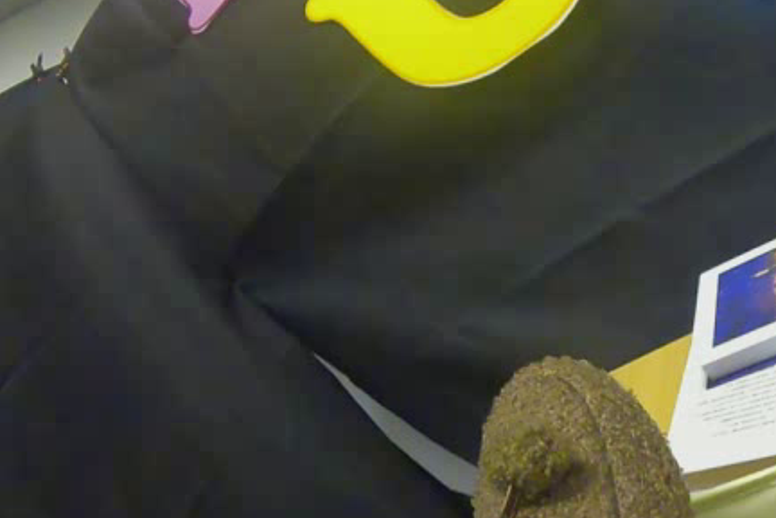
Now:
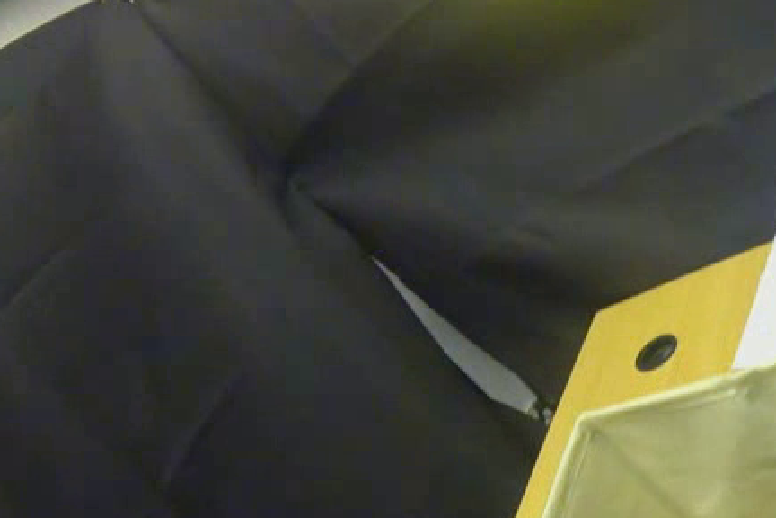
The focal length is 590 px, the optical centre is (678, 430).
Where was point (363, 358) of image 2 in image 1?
[323, 457]
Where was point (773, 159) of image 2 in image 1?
[691, 247]
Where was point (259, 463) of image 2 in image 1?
out of view
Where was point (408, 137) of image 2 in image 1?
[345, 241]
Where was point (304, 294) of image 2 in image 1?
[261, 397]
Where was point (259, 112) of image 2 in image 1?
[201, 214]
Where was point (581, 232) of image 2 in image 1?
[515, 327]
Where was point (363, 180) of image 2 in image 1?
[306, 282]
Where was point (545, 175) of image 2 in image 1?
[476, 275]
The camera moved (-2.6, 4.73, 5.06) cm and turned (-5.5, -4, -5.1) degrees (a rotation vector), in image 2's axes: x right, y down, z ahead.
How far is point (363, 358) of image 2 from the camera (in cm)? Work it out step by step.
In image 1: (323, 457)
Lens distortion: too large to triangulate
Estimated depth: about 82.3 cm
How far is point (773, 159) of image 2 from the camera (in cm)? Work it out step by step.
In image 1: (691, 247)
Lens distortion: too large to triangulate
Estimated depth: about 65.4 cm
